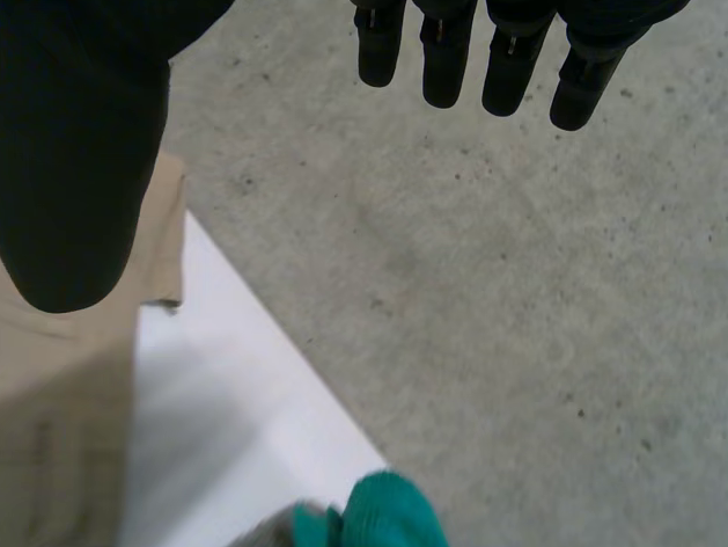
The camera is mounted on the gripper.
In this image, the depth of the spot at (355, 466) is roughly 45.3 cm.
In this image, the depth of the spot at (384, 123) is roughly 49.5 cm.
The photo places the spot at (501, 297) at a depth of 49.7 cm.
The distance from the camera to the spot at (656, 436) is 48.9 cm.
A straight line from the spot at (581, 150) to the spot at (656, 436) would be 31.5 cm long.
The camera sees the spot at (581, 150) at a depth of 47.1 cm.
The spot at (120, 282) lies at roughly 32.8 cm from the camera.
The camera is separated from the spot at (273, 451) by 34.9 cm.
